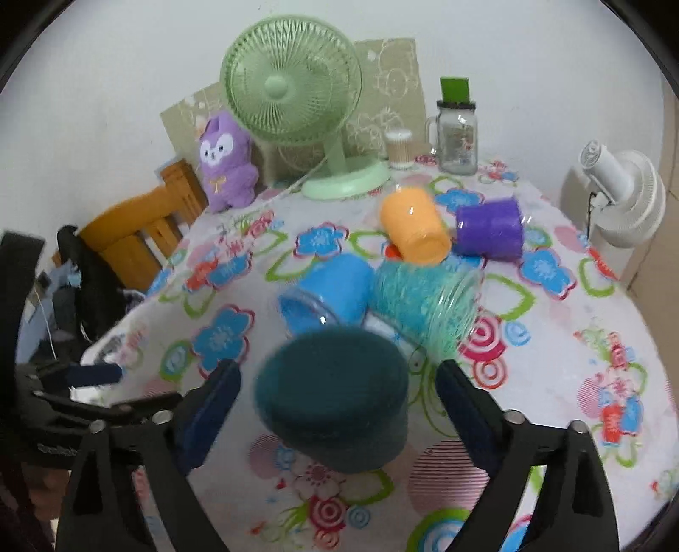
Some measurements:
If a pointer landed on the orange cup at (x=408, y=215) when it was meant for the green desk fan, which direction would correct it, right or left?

Left.

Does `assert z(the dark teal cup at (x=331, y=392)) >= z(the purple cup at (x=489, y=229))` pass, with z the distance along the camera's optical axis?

No.

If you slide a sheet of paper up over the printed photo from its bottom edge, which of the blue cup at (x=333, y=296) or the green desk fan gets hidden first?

The blue cup.

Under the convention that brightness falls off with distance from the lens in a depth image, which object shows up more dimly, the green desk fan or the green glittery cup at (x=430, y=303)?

The green desk fan.

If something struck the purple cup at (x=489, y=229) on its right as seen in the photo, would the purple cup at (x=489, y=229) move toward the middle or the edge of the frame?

The middle.

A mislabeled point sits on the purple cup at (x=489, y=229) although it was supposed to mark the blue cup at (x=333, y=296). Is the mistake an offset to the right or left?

Right.

